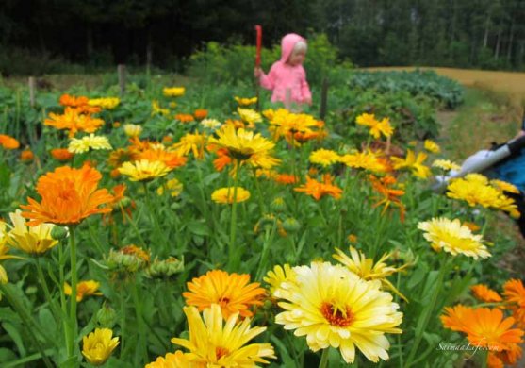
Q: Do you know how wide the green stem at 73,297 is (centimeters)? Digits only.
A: 0.4
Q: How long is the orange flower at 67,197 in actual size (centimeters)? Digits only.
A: 5.6
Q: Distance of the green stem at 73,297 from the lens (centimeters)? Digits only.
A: 50.6
